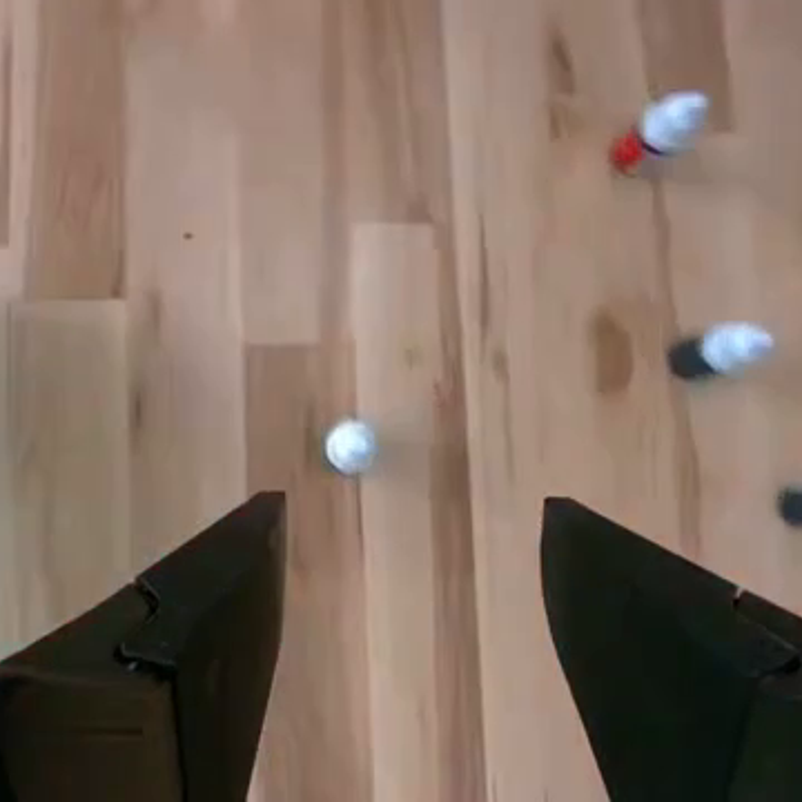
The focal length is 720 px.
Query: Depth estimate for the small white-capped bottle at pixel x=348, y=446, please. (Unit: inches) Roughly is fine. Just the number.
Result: 9
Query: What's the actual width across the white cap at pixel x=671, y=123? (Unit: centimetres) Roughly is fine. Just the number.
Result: 2
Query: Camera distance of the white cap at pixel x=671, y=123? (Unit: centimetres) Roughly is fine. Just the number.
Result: 27
